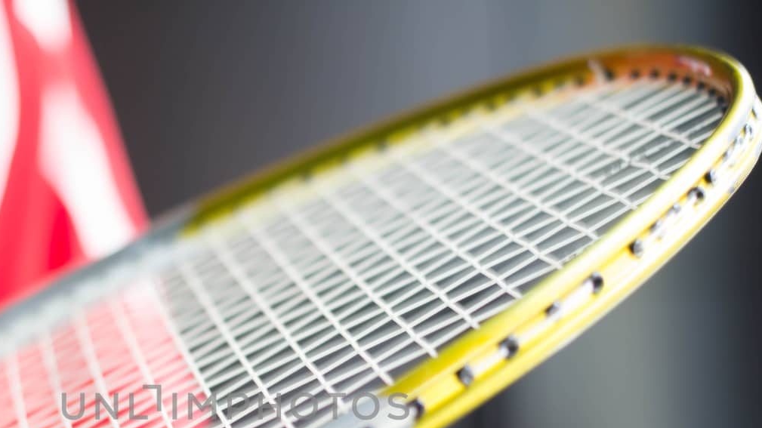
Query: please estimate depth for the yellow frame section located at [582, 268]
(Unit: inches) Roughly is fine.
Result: 12 in
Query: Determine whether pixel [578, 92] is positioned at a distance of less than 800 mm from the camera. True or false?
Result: true
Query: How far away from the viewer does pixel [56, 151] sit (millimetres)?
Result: 433 mm
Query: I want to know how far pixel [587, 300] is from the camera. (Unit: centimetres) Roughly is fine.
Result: 30 cm
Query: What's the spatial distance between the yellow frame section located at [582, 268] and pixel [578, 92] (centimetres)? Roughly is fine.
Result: 11 cm
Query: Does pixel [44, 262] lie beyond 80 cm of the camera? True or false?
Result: false
